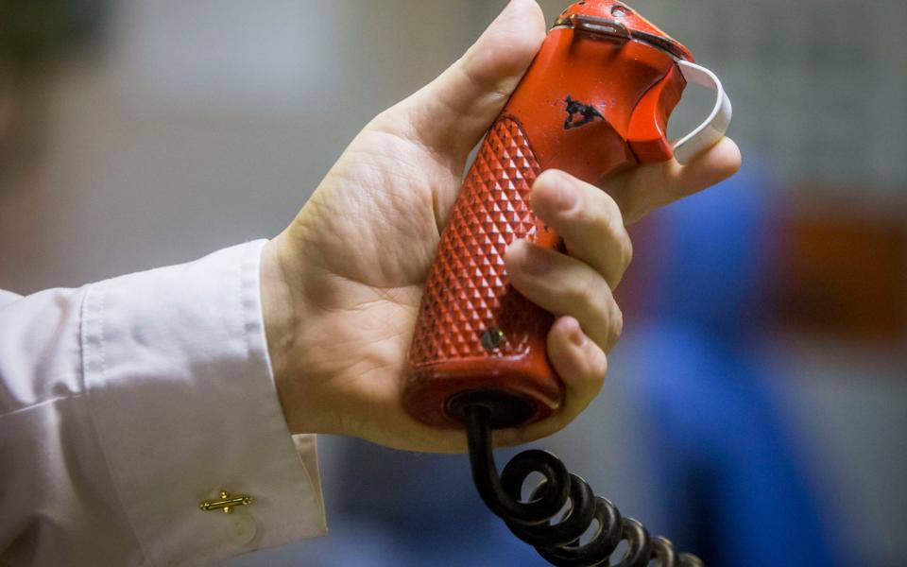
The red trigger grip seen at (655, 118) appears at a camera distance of 40 cm.
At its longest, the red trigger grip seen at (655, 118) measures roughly 3 cm.
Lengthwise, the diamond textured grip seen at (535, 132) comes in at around 14 cm.
